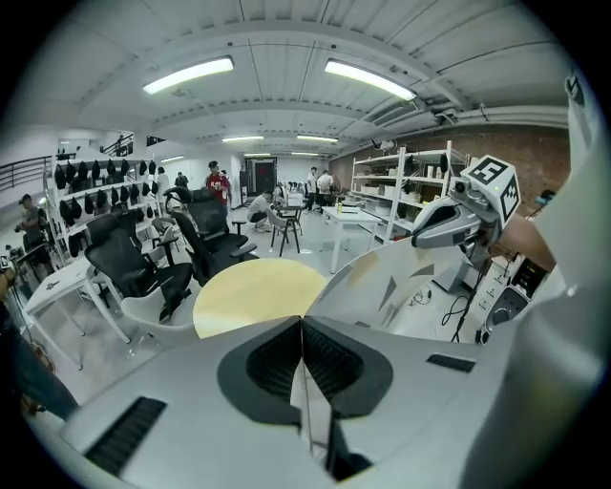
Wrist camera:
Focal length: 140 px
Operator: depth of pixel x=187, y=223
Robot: 76.8 centimetres
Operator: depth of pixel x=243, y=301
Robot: 54.3 centimetres
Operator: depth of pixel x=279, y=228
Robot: 238.5 centimetres
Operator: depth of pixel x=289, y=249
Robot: 263.2 centimetres
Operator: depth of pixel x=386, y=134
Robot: 336.1 centimetres
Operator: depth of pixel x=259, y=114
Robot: 279.6 centimetres
